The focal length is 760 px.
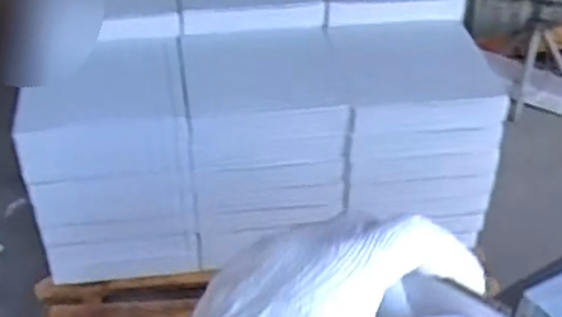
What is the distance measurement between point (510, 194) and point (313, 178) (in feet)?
2.692

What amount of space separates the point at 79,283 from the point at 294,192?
0.465 meters

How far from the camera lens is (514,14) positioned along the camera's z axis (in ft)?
8.147

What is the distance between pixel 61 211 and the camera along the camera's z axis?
57.19 inches

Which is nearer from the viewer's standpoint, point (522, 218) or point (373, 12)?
point (373, 12)

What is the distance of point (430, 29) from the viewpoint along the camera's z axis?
5.203 feet

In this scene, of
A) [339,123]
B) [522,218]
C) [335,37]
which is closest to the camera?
[339,123]

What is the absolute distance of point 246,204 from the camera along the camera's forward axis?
152.2cm

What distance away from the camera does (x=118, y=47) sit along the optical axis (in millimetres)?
1487

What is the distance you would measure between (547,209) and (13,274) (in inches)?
54.37

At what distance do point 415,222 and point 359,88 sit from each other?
49.00 inches

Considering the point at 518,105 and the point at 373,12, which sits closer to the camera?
the point at 373,12

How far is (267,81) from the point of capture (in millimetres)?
1528

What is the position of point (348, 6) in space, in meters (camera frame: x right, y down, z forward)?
(0.145, -0.325, 1.658)

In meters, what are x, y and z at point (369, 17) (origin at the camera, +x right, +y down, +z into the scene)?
(0.190, -0.302, 1.647)

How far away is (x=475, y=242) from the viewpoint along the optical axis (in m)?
1.663

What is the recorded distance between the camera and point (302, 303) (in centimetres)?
27.5

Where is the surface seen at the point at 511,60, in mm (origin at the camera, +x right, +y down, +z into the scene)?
(686, -291, 2272)

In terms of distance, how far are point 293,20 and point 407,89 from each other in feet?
0.934

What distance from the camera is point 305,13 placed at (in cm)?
165.2

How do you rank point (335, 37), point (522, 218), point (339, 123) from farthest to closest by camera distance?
point (522, 218) → point (335, 37) → point (339, 123)

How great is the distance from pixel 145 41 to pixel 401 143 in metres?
0.540

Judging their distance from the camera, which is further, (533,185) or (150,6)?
(533,185)
